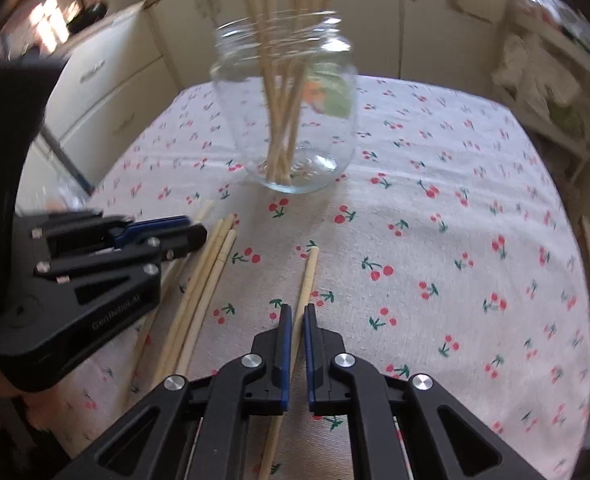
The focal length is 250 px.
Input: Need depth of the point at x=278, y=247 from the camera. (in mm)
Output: Close to 151 millimeters.
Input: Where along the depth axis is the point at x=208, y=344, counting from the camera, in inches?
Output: About 4.8 inches from the camera.
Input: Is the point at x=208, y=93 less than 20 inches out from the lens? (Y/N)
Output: Y
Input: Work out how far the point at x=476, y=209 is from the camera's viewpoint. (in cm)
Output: Around 14.2 centimeters.
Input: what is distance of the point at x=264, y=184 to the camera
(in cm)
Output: The depth is 18.0 centimeters.
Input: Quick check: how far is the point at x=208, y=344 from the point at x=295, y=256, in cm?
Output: It's about 7.2 centimeters.
